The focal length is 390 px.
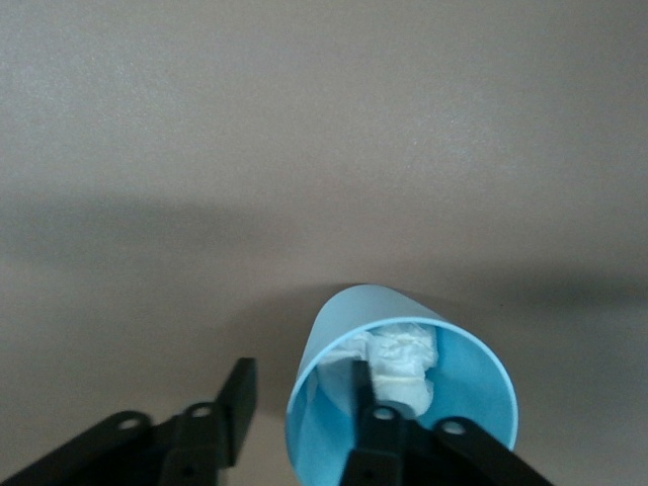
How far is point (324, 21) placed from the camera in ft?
0.59

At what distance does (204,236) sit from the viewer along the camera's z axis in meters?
0.19

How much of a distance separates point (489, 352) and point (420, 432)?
0.04m

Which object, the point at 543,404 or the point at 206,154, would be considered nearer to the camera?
the point at 206,154

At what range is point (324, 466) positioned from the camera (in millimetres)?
149

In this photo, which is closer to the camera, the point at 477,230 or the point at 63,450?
the point at 63,450

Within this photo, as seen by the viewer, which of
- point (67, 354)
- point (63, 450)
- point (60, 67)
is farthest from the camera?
point (67, 354)

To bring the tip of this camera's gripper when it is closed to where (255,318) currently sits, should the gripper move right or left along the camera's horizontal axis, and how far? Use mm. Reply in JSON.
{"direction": "left", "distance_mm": 26}

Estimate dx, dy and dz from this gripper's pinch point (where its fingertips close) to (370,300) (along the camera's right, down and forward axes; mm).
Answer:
(29, -40, 4)

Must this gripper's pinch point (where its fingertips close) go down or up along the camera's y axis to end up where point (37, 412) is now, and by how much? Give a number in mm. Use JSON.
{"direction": "down", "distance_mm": 25}

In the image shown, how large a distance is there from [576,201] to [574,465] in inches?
6.00

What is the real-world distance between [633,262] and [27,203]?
30.8 centimetres

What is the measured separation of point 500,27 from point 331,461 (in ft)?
0.68

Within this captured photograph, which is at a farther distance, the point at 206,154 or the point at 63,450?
the point at 206,154

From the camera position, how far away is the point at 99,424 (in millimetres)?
109

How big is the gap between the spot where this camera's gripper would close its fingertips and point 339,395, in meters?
0.02

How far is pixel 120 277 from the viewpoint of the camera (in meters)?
0.20

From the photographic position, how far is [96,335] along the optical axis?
199 millimetres

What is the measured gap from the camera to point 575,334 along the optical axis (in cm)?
21.2

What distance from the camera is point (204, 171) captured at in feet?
0.62

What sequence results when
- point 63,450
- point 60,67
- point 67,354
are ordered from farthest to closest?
point 67,354
point 60,67
point 63,450

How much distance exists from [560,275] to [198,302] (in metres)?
0.19

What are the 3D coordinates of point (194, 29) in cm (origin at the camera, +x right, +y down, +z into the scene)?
(-6.0, -9.9, 17.7)

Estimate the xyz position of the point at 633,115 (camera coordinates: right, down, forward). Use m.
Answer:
(0.152, -0.065, 0.193)

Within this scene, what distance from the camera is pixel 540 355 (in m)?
0.21

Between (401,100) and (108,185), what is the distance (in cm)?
14.6

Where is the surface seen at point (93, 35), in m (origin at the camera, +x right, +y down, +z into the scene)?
(-0.106, -0.096, 0.176)
